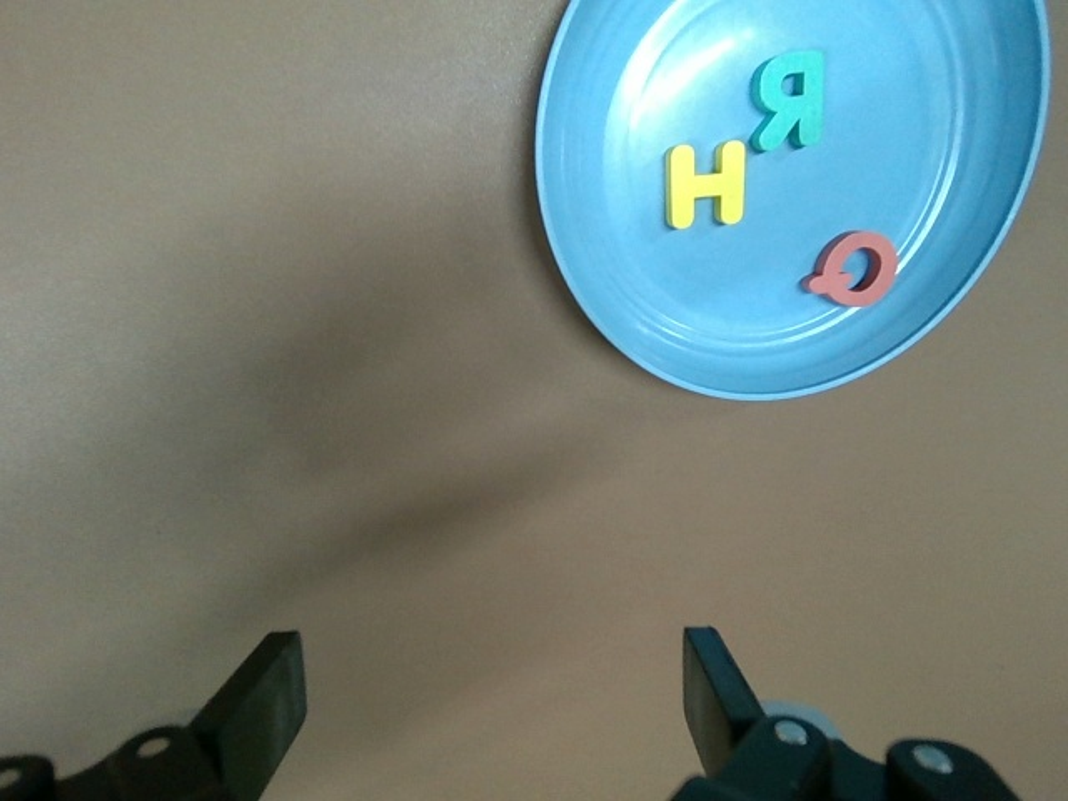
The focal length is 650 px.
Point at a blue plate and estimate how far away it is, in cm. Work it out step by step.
Position in the image: (601, 284)
Edges: (539, 200), (1022, 200)
Apparent size = 1022 − 539 = 483 px
Physical size ≈ 19.2 cm
Distance from the camera = focal length × physical size ÷ apparent size = 650 × 19.2 ÷ 483 = 25.8 cm
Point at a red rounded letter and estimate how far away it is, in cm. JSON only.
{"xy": [856, 269], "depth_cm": 27.8}
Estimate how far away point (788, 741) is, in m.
0.10
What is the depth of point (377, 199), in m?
0.25
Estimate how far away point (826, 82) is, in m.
0.25
